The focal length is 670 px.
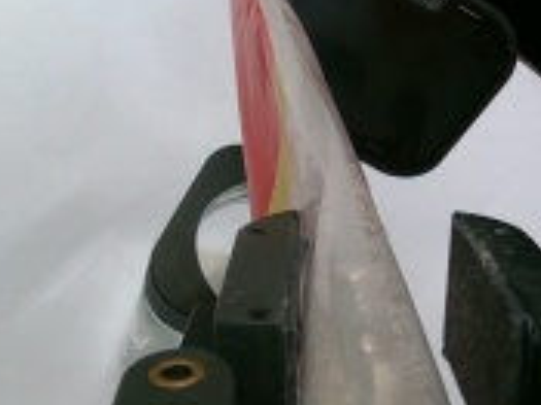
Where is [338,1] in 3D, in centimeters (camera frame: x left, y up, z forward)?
(-2.1, 6.1, 21.0)

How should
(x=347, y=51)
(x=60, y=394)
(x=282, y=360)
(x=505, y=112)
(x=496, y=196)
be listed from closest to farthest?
(x=282, y=360) → (x=347, y=51) → (x=60, y=394) → (x=496, y=196) → (x=505, y=112)

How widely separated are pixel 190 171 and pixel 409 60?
150mm

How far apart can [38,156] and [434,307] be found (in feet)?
0.67

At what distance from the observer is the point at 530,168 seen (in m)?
0.41

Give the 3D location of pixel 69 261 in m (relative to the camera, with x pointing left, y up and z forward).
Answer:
(0.085, -0.026, 0.291)

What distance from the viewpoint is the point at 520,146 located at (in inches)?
16.28

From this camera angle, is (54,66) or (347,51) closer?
(347,51)

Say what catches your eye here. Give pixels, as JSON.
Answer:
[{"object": "bag", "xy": [360, 400]}]

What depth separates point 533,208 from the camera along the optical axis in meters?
0.39

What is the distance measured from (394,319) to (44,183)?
24.8 cm

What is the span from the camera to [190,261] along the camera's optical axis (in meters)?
0.22

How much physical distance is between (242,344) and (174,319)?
13.7 cm

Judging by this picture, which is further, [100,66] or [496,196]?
[496,196]

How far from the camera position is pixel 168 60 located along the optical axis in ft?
1.20

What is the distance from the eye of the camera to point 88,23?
363mm

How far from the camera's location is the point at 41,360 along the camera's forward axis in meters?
0.27

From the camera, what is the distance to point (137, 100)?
34.6 centimetres
